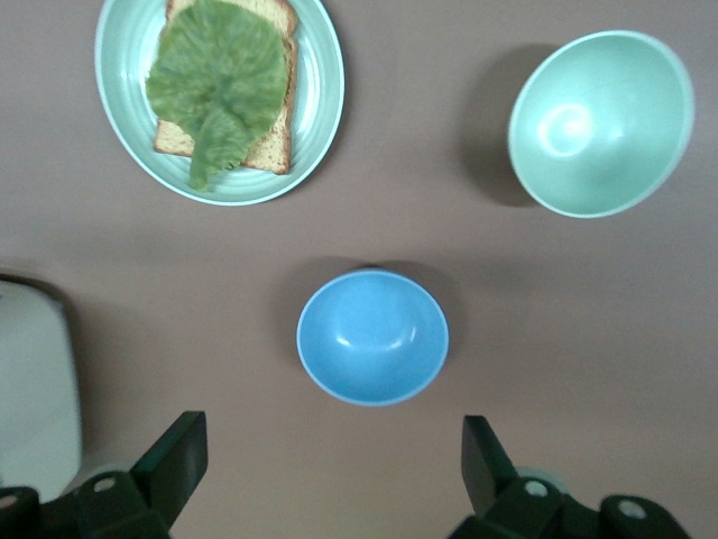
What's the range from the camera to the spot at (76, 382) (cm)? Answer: Its depth is about 45.6 cm.
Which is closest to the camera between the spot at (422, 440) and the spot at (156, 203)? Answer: That's the spot at (156, 203).
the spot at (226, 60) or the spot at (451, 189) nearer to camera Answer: That would be the spot at (226, 60).
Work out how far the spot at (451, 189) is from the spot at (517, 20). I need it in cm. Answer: Around 14.5 cm.
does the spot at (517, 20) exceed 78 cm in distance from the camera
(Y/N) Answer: N
